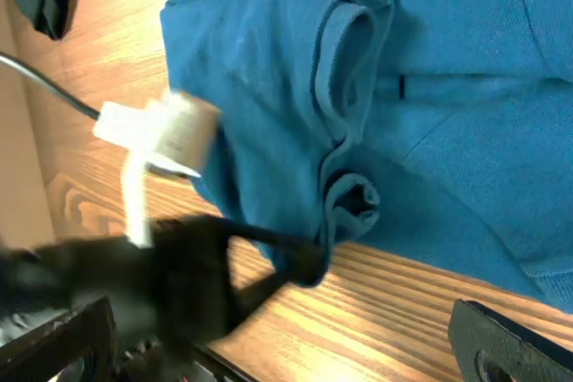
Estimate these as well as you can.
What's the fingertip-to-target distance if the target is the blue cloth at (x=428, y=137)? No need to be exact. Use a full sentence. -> Right now, the blue cloth at (x=428, y=137) is 0.14 metres from the gripper tips.
